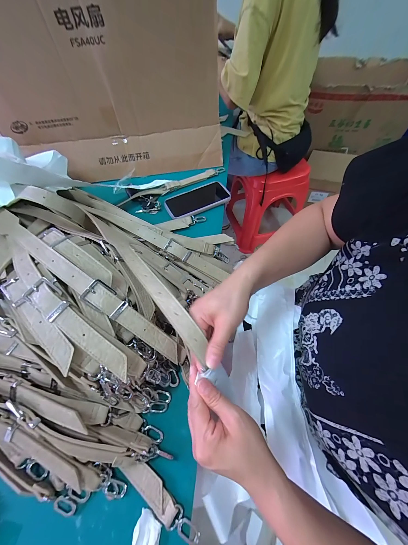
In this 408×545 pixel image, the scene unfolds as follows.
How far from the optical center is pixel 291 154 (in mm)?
914

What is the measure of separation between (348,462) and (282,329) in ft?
0.70

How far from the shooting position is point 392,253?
0.583ft

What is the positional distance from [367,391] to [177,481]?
0.894 ft

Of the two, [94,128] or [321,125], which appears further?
[321,125]

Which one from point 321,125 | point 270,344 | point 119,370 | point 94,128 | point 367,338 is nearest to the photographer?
point 367,338

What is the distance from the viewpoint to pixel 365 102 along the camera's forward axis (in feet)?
3.13

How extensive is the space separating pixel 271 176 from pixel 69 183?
850 mm

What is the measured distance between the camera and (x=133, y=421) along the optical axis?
11.69 inches

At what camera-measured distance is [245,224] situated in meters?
1.26

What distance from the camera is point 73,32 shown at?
44.2 centimetres

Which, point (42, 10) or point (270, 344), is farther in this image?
point (42, 10)

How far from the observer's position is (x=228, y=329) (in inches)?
9.44

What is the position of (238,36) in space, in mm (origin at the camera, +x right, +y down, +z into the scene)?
(98, -664, 565)

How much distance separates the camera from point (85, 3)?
0.42 m

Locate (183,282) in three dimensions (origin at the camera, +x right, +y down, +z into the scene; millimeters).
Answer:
(-39, 19, 384)

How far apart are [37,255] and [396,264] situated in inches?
16.31

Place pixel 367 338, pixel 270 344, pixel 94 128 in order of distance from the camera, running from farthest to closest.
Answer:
1. pixel 94 128
2. pixel 270 344
3. pixel 367 338

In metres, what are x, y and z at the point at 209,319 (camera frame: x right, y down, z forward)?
(0.007, 0.057, 0.247)

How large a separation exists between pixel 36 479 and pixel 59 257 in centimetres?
30.2

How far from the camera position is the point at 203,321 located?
0.824ft

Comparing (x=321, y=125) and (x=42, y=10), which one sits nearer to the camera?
(x=42, y=10)
